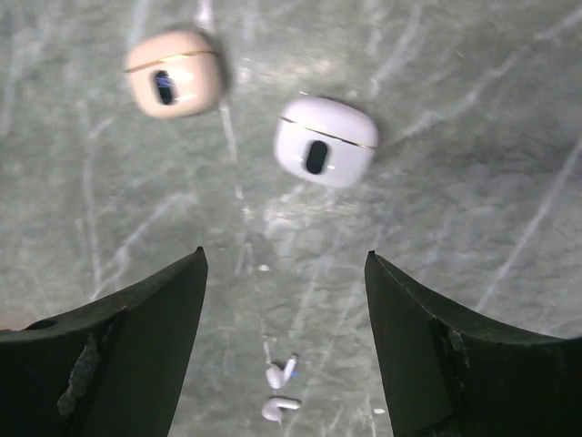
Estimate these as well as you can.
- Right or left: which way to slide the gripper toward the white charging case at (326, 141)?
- Right
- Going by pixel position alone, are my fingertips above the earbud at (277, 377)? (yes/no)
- Yes
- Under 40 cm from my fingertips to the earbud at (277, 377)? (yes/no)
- Yes
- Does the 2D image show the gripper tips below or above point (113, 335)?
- Above
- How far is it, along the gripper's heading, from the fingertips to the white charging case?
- 6.8 cm
